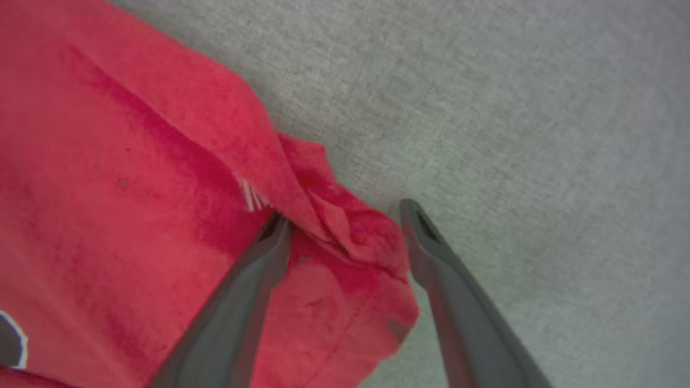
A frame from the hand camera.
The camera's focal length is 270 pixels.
Question: What distance is point (158,195) from the camera at? Answer in cm.
Answer: From where the picture was taken, point (158,195) is about 9.4 centimetres away.

Question: Let me check the distance from point (304,132) to point (183,32). Answer in cm.
Answer: The straight-line distance between point (304,132) and point (183,32) is 5.1 centimetres.

Question: From this vantage point, how far off is point (518,82)? Answer in cm.
Answer: From the viewpoint of this photo, point (518,82) is 10.2 centimetres away.

Question: Tell me the distance from the viewpoint to point (276,90). Answer in cm.
Answer: Point (276,90) appears at a camera distance of 9.2 centimetres.

Question: I'm checking: point (183,32) further than 5 centimetres from the camera?
Answer: yep

Question: How far is point (304,132) from me, looking through this camera? Answer in cm.
Answer: Point (304,132) has a depth from the camera of 9.6 centimetres.

Question: i need the depth for point (515,83)
Answer in cm.
Answer: Looking through the camera, point (515,83) is about 10.2 centimetres away.

